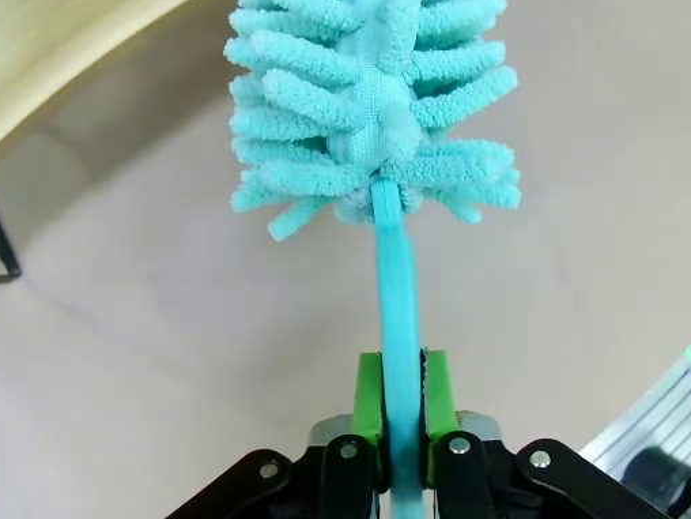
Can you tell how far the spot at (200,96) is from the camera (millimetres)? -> 328
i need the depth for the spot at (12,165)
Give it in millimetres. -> 316
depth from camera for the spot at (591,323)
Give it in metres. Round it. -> 0.36
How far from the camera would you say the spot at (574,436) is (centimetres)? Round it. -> 36
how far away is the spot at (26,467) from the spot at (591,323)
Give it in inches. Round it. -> 19
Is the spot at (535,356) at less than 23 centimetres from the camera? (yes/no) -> no
